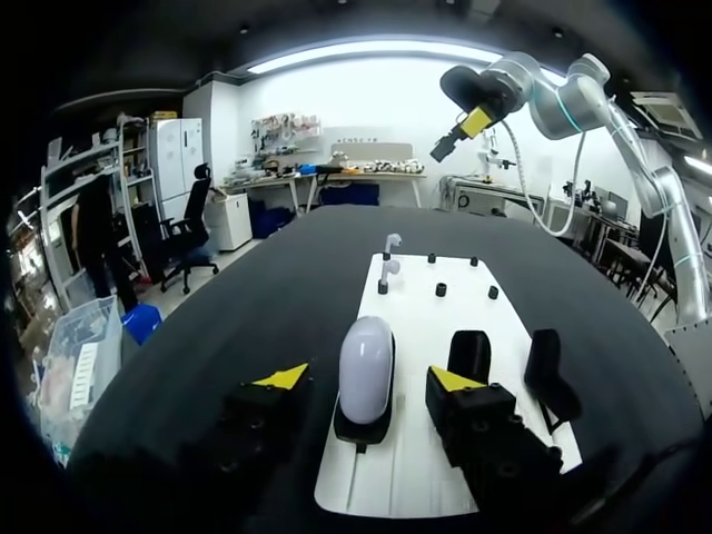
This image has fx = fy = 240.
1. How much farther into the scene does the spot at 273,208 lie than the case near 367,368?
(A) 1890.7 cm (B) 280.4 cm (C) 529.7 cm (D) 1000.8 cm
B
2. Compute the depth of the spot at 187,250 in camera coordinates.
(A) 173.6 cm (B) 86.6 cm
A
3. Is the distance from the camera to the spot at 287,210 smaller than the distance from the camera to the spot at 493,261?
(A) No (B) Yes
A
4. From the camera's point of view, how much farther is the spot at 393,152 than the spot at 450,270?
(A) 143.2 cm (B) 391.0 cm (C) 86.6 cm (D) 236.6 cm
D
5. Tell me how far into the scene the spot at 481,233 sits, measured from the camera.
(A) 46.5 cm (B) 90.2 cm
A
